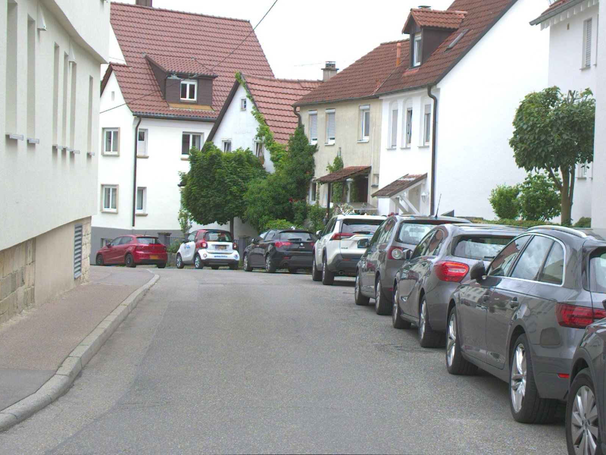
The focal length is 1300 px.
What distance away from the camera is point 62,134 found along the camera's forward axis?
17977 millimetres

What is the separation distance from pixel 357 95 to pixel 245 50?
79.0 ft

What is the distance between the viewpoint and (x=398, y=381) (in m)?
11.6

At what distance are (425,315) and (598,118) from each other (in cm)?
1349

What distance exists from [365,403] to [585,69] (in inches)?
999

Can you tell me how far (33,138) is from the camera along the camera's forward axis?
14339mm

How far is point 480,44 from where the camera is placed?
4051 cm

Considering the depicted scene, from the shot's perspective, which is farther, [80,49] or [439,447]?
[80,49]

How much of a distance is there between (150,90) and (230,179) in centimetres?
1232

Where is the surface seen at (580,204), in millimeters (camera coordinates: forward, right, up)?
(28018, 5993, 496)

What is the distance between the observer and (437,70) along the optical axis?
42428 mm

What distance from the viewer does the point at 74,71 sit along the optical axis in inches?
781

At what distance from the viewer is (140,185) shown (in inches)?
2522

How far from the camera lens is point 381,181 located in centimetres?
4645

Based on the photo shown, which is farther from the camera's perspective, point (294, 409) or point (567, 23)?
point (567, 23)

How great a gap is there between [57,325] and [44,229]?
1.42 m

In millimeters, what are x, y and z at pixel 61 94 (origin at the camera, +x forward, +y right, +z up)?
(17750, -3296, 1806)

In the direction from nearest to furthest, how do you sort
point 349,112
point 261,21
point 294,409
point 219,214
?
point 294,409, point 349,112, point 219,214, point 261,21

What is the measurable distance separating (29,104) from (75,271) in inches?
277

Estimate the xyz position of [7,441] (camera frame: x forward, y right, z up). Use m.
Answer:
(8.56, -1.95, -1.40)

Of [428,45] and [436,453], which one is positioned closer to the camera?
[436,453]

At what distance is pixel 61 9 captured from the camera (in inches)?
672

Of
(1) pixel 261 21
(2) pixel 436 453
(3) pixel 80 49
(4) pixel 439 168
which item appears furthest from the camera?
(1) pixel 261 21
